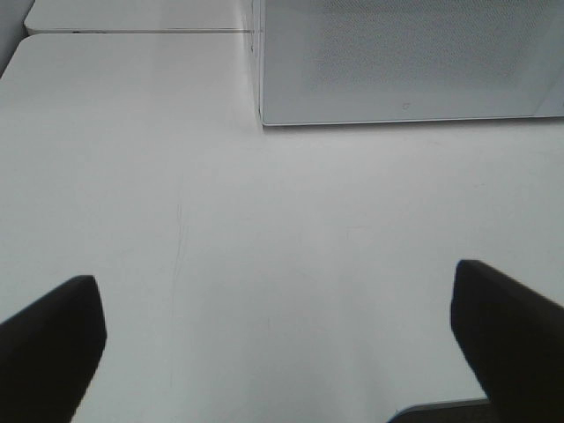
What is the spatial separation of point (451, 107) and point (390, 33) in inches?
5.76

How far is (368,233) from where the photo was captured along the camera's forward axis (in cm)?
45.4

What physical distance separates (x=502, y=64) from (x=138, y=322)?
1.576ft

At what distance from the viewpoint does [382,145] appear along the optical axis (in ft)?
1.79

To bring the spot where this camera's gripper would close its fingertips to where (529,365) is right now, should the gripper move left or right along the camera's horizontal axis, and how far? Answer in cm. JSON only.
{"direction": "right", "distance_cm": 5.1}

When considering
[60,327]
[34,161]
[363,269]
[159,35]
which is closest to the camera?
[60,327]

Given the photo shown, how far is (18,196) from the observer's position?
474mm

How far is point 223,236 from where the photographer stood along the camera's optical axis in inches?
17.53

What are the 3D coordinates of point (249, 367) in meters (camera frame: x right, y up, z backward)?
(-0.025, -0.143, -0.359)

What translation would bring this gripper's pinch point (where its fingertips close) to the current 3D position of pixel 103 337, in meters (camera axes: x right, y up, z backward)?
(-0.049, -0.009, -0.002)

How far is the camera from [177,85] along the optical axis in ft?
2.02

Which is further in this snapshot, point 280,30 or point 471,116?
point 471,116

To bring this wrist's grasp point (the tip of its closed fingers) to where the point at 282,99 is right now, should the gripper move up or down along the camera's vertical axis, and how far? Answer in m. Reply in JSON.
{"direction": "up", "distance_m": 0.140}

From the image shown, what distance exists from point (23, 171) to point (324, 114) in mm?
355

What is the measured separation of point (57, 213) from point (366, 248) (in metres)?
0.32

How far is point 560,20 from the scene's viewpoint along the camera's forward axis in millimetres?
475

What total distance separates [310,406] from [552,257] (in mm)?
288

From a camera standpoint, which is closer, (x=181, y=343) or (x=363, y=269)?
(x=181, y=343)

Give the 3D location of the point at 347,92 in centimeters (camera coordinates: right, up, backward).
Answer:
(7.9, 11.8, -51.4)

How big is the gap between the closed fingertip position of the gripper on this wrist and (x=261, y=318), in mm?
279

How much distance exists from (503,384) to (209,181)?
42.2cm

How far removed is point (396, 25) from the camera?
45.6 cm

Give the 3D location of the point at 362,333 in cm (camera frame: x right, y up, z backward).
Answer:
(7.2, -12.3, -38.1)

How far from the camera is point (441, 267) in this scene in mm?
430

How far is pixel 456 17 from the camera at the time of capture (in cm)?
45.7

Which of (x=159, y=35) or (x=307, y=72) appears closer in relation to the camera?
(x=307, y=72)

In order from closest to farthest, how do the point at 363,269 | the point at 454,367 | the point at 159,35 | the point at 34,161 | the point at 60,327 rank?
the point at 60,327 < the point at 454,367 < the point at 363,269 < the point at 34,161 < the point at 159,35
